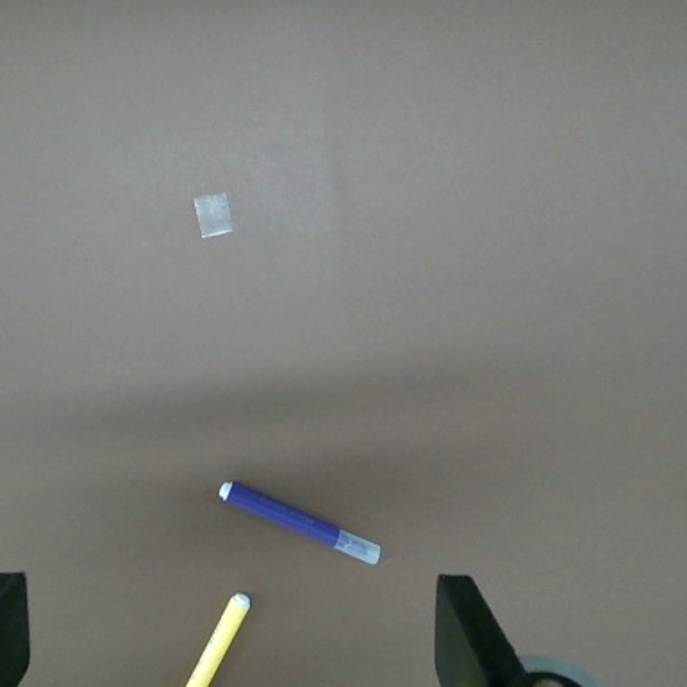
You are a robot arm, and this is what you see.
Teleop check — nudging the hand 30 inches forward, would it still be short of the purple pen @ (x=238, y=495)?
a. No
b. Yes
a
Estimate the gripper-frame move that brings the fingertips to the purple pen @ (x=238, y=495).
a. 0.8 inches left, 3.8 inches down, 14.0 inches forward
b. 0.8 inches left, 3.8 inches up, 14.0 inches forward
a
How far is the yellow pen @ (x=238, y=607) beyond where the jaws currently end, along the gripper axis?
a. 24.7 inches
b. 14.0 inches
b
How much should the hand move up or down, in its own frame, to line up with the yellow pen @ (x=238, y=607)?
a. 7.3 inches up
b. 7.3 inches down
b
